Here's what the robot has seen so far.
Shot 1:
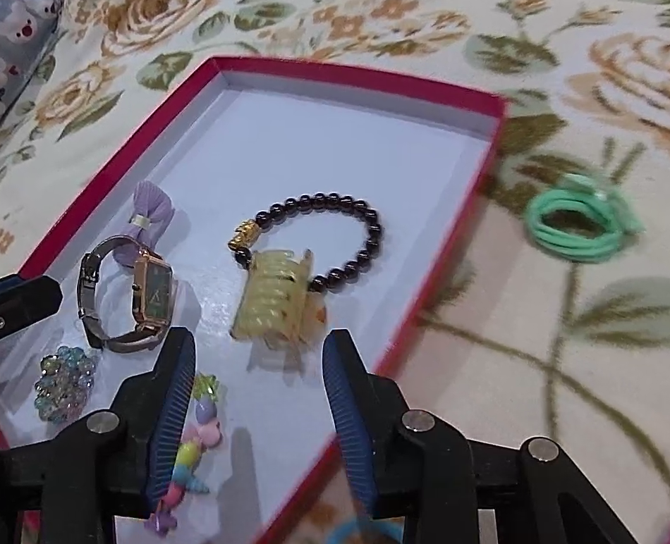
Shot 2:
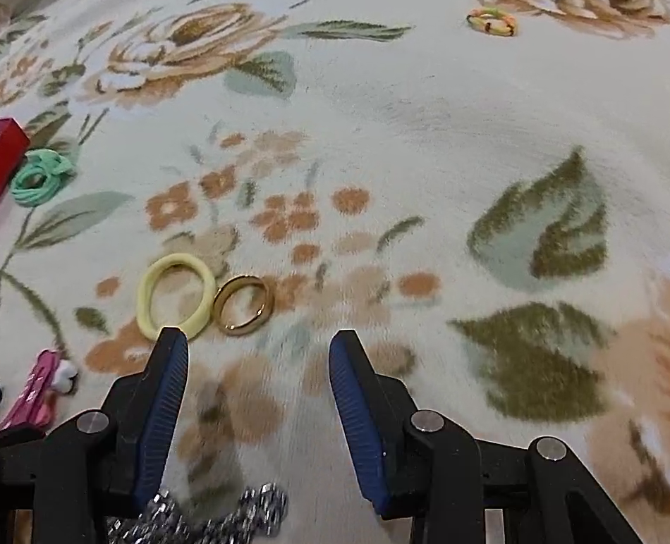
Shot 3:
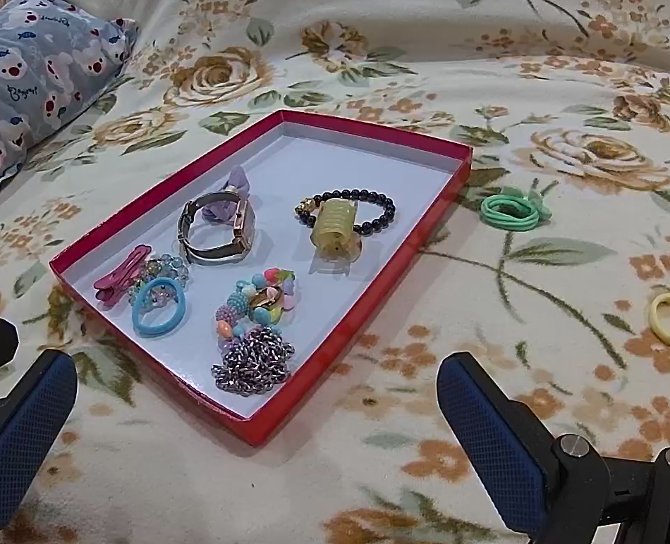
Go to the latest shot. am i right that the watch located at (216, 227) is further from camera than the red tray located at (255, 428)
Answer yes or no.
Yes

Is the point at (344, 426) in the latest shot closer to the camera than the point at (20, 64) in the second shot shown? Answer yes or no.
Yes

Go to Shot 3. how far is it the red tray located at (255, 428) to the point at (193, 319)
4.1 inches

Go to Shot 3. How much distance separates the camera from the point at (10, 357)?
5.3 inches

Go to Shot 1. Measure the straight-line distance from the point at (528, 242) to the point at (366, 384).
4.7 inches

